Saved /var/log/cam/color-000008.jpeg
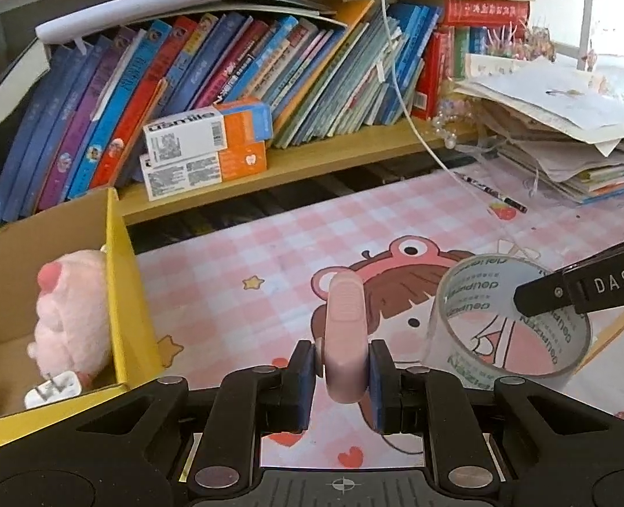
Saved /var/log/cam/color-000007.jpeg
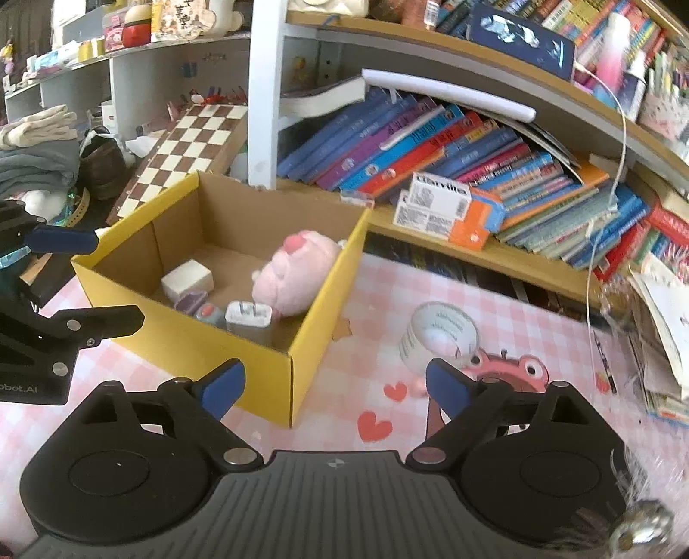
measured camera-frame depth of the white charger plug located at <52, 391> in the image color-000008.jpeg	9.4 inches
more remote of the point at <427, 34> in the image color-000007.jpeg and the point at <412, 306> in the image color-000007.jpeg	the point at <412, 306> in the image color-000007.jpeg
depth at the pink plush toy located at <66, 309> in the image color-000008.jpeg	10.4 inches
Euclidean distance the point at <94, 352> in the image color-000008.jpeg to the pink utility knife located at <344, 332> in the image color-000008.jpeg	9.0 inches
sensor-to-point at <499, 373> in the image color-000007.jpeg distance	13.6 inches
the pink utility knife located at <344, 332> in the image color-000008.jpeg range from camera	5.6 inches
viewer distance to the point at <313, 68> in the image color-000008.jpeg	20.3 inches
